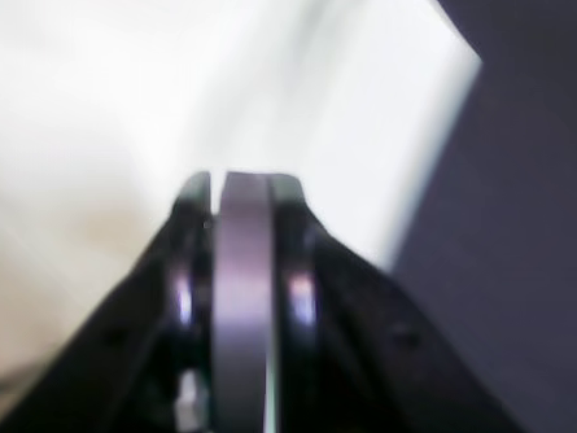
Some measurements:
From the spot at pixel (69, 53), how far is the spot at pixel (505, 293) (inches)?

6.0 in

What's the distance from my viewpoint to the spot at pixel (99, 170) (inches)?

8.3 in

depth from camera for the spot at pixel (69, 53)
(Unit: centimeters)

21.4 cm

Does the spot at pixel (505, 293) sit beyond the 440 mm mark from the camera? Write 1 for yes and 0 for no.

0

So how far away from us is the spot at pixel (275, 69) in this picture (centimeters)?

21.7 cm

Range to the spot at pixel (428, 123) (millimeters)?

225 mm

